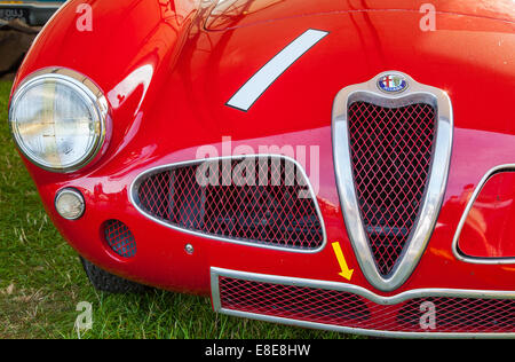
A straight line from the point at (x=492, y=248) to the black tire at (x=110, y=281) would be 0.88 m long.
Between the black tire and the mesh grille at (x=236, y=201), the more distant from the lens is the black tire.
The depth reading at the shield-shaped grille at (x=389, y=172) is 1.54 m.
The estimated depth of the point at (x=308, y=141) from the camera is 1.56 m.
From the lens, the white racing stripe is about 1.68 m away.
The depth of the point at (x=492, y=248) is 1.49 m.
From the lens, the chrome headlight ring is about 1.63 m away.
